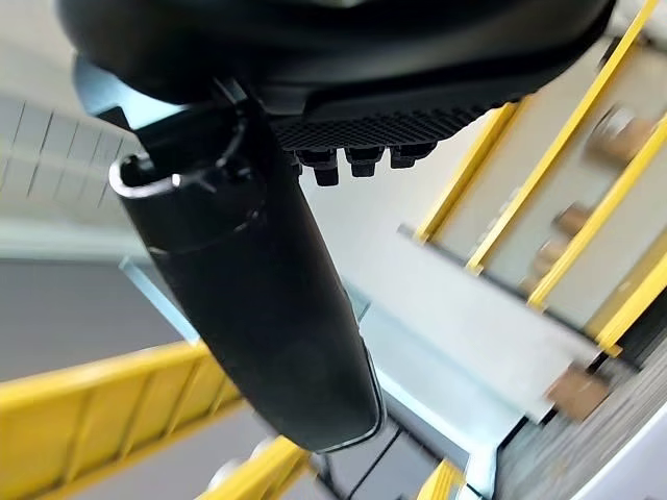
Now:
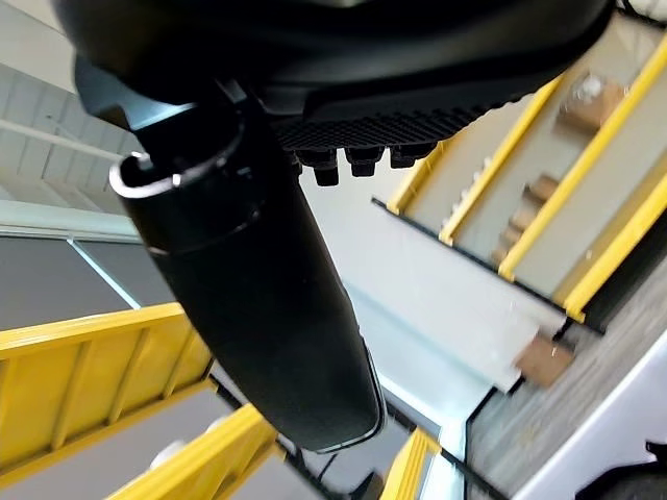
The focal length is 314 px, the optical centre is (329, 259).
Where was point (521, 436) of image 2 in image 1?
[551, 471]
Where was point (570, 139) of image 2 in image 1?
[600, 171]
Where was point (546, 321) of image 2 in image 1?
[579, 353]
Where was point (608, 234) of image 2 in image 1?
[643, 267]
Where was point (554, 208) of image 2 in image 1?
[586, 239]
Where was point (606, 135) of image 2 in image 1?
[638, 169]
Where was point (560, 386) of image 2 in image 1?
[592, 422]
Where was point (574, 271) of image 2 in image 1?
[609, 302]
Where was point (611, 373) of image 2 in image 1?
[642, 412]
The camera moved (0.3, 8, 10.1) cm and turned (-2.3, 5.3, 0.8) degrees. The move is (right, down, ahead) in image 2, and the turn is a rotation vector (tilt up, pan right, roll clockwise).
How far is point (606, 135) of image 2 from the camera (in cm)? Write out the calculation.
Same point in image 1: (638, 169)
Lens distortion: small
With the camera's turn undone = (638, 169) rotated by (2.3, -5.3, -0.8) degrees = (587, 159)
Shift in y = 159 − 135 = 24 px
Pixels from centre = 159 − 259 = -100 px
Depth = (focal length × move down − pixels from centre × move ahead) ÷ shift = (314 × 8 − (-100) × 10.1) ÷ 24 = (2512 − (-1010)) ÷ 24 = 3522 ÷ 24 = 146.8 cm
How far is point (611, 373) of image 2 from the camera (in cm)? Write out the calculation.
Same point in image 1: (642, 412)
Lens distortion: too large to triangulate
Estimated depth ≈ 122.3 cm
